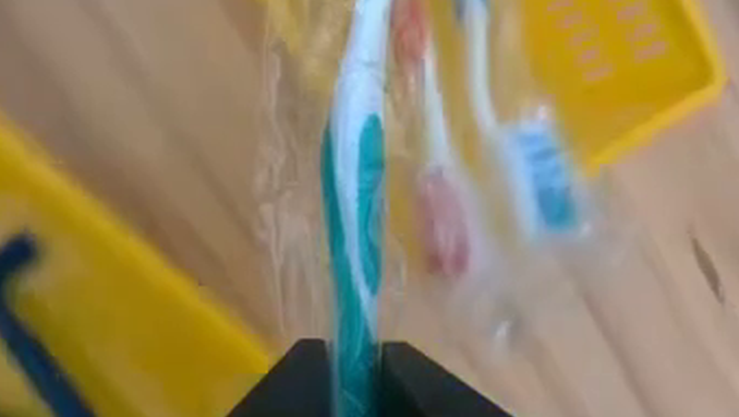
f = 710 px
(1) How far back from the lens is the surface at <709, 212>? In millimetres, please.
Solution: 287
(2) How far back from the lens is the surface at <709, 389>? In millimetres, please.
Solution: 284
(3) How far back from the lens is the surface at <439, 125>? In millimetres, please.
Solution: 202
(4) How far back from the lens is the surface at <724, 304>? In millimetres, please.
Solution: 287
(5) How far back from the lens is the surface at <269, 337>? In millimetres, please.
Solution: 239
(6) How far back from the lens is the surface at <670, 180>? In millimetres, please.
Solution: 283
